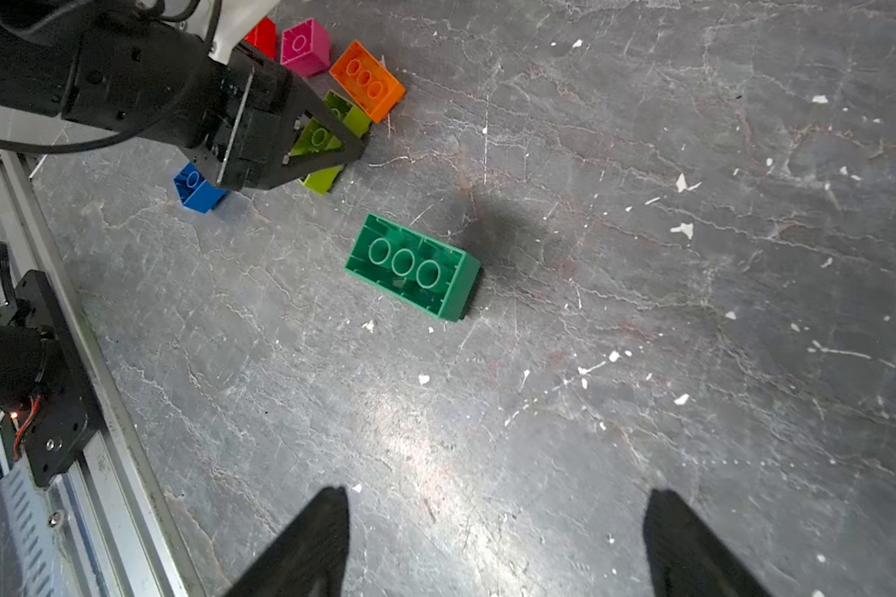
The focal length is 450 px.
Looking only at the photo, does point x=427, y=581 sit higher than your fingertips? no
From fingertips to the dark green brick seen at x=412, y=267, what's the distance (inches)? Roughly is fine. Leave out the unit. 6
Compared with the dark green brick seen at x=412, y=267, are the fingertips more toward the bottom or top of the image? bottom
